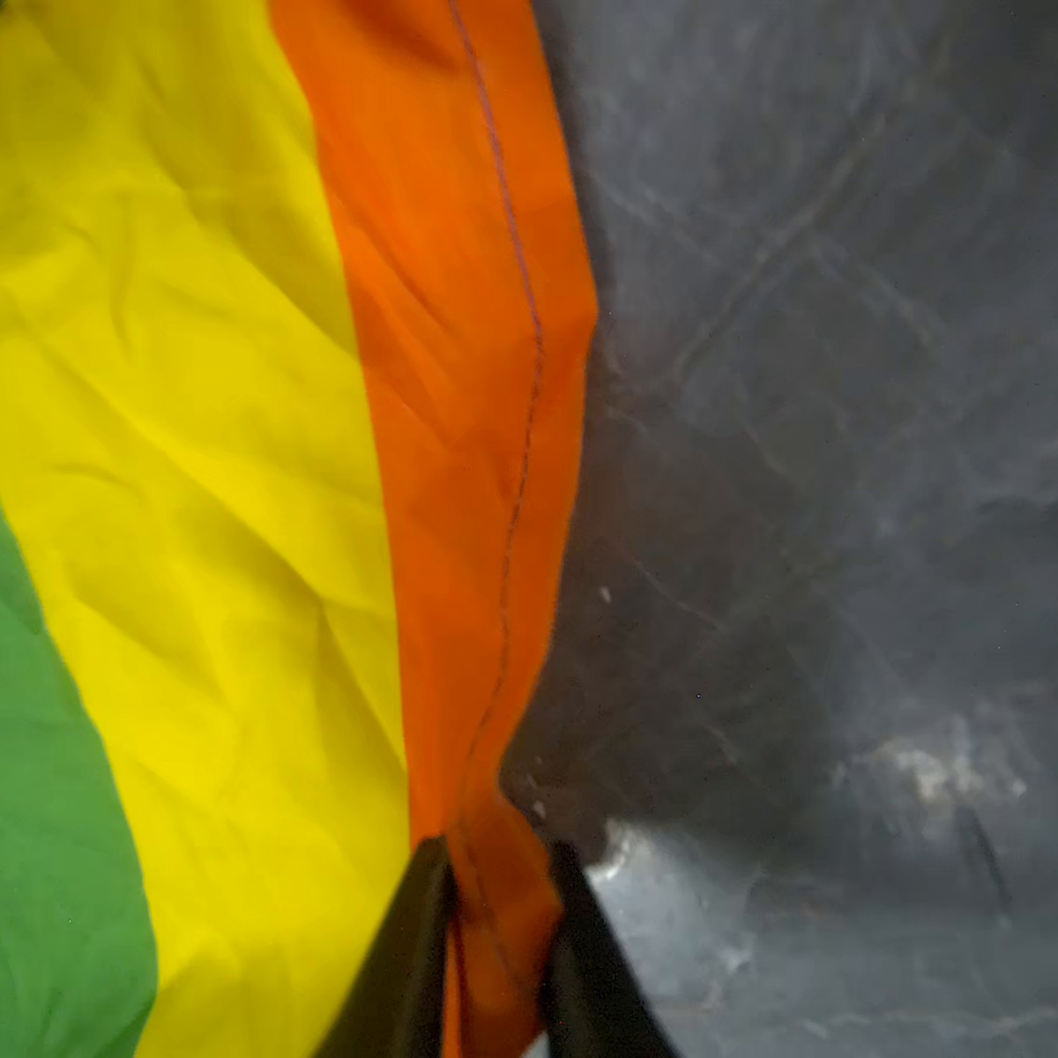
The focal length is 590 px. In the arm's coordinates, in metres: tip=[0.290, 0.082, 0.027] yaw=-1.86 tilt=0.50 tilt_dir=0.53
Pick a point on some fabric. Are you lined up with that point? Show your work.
Fabric: pixel (130, 490)
Where the gripper would land: (531, 804)
Gap right in the picture ≈ -0.073 m
Gap up in the picture ≈ 0.055 m
Picture right, in the arm's axes = (cos(yaw), sin(yaw)) = (cos(-1.86), sin(-1.86)) = (-0.285, -0.958)
Picture up, in the arm's axes = (-sin(yaw), cos(yaw)) = (0.958, -0.285)
Move = gap right × picture right + gap up × picture up = -0.073 × (-0.285, -0.958) + 0.055 × (0.958, -0.285) = (0.073, 0.054) m
Target = tip + move = (0.290, 0.082) + (0.073, 0.054) = (0.363, 0.136) m
Distance to move = √(0.073² + 0.054²) = 0.091 m
Lined up (within 0.02 m)? 0.091 ≥ 0.02, so no
